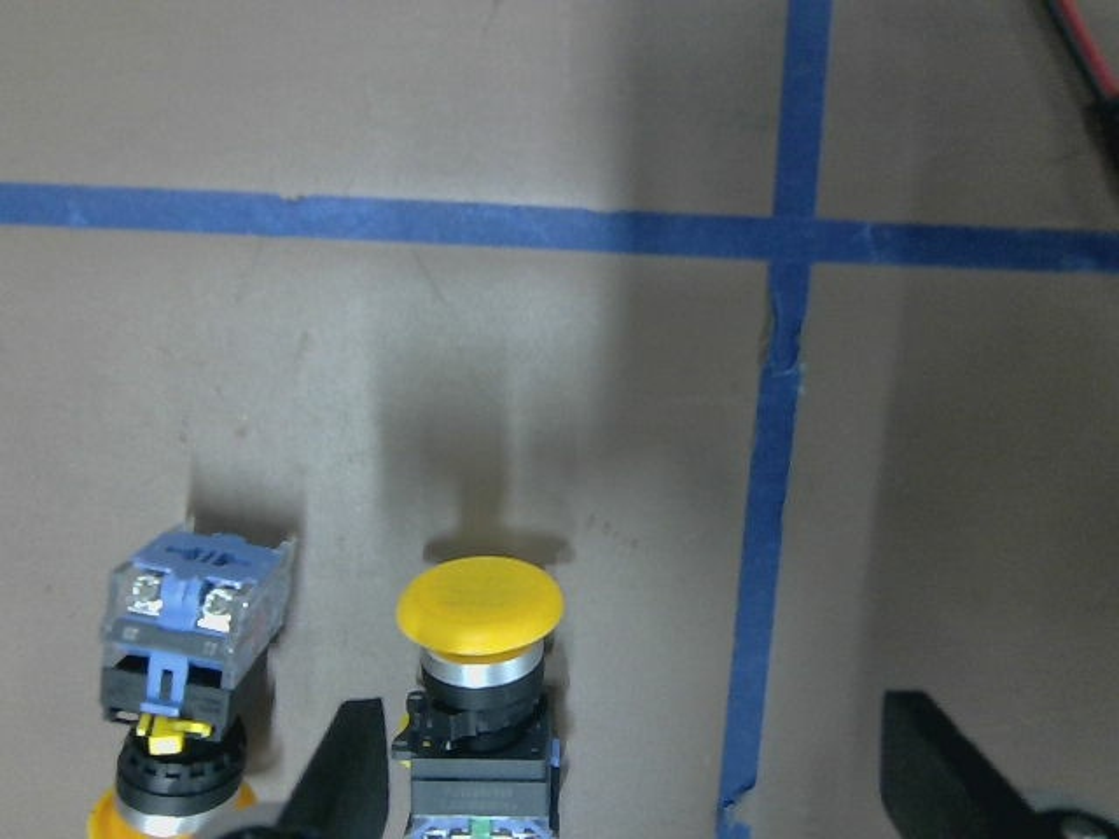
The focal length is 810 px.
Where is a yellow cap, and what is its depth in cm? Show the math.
Position in the image: (476, 603)
Endpoints: (397, 606), (562, 606)
Size in pixels = 562 − 397 = 165 px
Real size ≈ 3.8 cm
Distance = focal length × real size ÷ size in pixels = 810 × 3.8 ÷ 165 = 18.7 cm
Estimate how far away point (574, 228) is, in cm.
19.2
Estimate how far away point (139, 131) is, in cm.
18.8
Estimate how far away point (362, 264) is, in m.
0.194
